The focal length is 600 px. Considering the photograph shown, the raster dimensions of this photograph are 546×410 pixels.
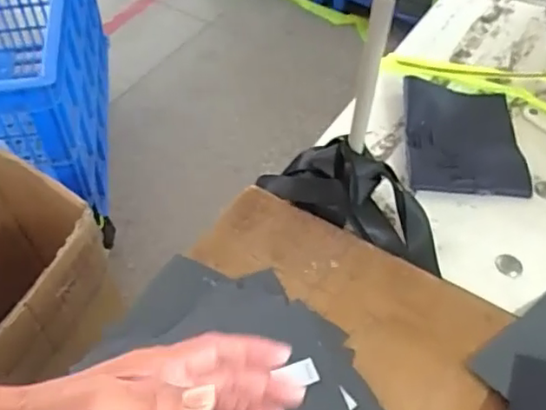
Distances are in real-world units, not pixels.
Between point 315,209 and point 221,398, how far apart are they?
30.1 centimetres

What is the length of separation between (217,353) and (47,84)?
86.8 cm

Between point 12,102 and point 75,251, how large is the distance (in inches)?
16.35

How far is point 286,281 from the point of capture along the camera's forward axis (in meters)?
0.566

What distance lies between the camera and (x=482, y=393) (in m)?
0.501

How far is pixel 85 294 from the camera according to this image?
0.909 meters

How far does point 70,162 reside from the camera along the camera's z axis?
1228mm

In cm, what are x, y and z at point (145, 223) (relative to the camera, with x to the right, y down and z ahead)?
(-39.0, 5.7, 182.9)

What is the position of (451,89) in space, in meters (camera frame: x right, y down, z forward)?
(0.223, -0.145, 0.747)

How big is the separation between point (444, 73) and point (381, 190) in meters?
0.232

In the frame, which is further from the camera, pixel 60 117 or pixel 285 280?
pixel 60 117

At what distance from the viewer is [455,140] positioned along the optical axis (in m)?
0.676

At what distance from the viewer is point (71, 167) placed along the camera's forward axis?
1.237m

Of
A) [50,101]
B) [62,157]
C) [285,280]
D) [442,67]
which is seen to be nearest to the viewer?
[285,280]

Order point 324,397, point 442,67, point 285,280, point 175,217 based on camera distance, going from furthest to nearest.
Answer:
point 175,217 > point 442,67 > point 285,280 > point 324,397

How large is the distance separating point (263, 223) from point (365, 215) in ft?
0.346

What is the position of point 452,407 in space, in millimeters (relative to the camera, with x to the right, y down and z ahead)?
(146, 165, 495)

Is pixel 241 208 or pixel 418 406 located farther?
pixel 241 208

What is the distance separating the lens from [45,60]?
2.391 metres

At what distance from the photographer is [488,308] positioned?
0.560m

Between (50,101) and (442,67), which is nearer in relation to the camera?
(442,67)

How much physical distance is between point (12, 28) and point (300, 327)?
7.393 ft

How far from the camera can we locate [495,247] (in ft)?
1.990
